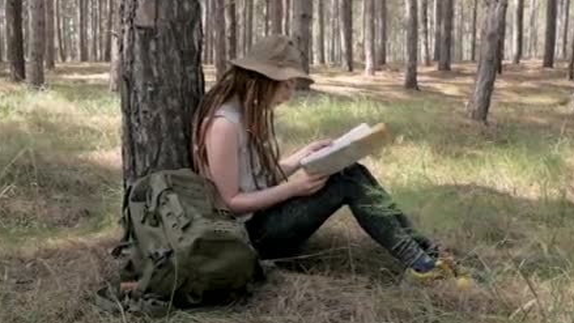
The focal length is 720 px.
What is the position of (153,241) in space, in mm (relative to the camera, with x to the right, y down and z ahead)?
(-568, 340, 3045)

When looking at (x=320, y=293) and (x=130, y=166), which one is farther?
(x=130, y=166)

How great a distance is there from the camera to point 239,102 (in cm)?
347

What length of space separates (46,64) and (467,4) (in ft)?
110

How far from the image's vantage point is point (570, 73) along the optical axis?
1877 cm

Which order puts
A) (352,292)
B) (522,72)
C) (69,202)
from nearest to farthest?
(352,292), (69,202), (522,72)

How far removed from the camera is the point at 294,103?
1099 cm

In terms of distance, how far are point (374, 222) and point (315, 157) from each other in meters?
0.45

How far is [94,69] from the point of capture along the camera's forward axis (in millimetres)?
20667

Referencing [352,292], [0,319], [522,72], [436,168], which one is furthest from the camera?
[522,72]

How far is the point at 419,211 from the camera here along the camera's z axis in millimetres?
4935

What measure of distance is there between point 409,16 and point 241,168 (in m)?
13.2

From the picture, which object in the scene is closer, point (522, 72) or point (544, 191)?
point (544, 191)

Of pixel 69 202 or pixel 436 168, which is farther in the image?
pixel 436 168

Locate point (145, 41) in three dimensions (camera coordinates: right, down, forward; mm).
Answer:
(-726, -618, 3670)

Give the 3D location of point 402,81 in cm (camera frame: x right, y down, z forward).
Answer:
(288, -200, 1805)

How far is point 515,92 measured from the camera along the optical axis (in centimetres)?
1655

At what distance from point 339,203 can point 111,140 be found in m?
4.55

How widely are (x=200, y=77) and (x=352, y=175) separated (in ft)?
3.28

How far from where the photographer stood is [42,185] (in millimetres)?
5539

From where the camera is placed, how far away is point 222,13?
12.6 m

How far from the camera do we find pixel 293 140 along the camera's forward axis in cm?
774

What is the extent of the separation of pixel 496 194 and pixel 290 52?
268cm
